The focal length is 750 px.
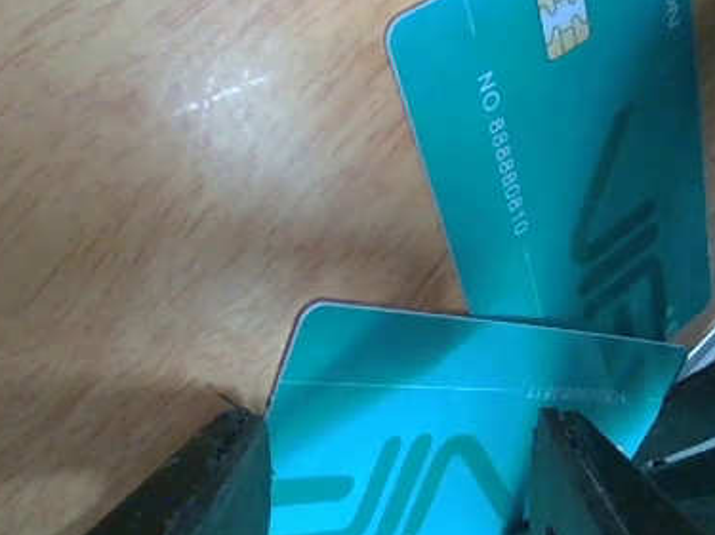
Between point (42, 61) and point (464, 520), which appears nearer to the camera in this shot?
point (42, 61)

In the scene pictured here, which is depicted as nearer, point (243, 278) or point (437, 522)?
point (243, 278)

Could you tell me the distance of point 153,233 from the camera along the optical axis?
3.21 inches

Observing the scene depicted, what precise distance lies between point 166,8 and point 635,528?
6.5 cm

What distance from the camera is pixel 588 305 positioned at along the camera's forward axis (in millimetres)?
128

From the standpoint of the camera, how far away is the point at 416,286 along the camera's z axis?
4.13 inches

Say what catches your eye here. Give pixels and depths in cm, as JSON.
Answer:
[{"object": "wooden worktop", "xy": [39, 59], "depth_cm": 6.8}, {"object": "tilted thin teal plastic card", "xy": [449, 383], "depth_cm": 11.7}]

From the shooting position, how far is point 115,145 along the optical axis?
75 mm

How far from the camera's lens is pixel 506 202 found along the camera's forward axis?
108 mm

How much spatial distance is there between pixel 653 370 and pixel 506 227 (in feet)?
0.191

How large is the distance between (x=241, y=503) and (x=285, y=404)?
0.016 meters

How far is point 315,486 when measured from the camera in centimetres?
11.0

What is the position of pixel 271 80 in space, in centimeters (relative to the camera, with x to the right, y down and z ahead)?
(-0.9, -2.1, 8.1)

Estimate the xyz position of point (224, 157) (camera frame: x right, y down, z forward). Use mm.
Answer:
(-15, -12, 82)

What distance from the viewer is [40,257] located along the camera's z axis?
7.6cm

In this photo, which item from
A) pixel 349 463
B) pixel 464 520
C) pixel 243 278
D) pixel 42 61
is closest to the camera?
pixel 42 61

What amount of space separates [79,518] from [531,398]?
73 mm

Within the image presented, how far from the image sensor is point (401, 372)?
0.110m
